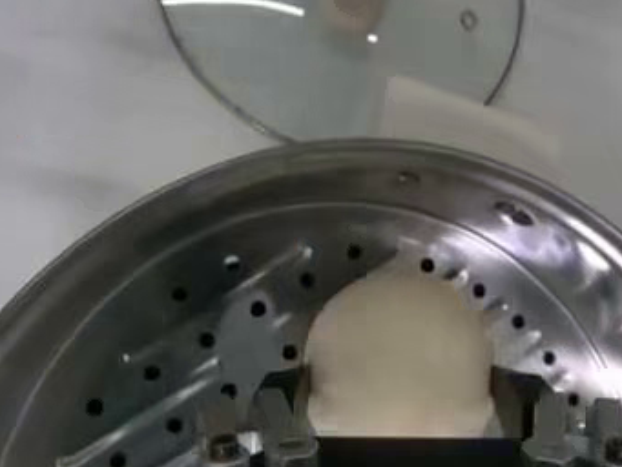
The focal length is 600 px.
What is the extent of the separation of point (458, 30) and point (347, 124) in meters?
0.12

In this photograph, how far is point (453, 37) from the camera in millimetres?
445

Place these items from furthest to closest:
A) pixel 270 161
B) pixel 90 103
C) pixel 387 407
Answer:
pixel 90 103 → pixel 270 161 → pixel 387 407

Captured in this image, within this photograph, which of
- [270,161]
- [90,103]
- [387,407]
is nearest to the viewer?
[387,407]

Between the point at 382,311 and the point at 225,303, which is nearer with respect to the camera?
the point at 382,311

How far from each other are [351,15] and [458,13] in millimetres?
98

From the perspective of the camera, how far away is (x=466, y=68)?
0.44 metres

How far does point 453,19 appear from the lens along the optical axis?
44.8 cm

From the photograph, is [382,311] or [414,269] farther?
[414,269]

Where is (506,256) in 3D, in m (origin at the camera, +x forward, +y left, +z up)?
(0.258, -0.087, -0.010)

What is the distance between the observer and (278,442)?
15.2cm

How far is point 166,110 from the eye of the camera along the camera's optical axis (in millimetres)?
414

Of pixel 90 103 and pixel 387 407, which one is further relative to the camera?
pixel 90 103

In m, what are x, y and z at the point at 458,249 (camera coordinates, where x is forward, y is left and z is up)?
(0.263, -0.067, -0.007)

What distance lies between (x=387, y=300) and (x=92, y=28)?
301mm

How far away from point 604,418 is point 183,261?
0.581ft

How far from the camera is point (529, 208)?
24.4 centimetres

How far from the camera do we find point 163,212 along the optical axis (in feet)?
0.82

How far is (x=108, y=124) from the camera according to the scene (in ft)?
1.34

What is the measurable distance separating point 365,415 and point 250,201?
10.2cm

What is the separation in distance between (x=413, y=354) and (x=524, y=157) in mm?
268

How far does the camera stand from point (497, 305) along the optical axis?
26.3 centimetres

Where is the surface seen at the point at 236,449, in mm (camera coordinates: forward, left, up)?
(150, 18, -54)
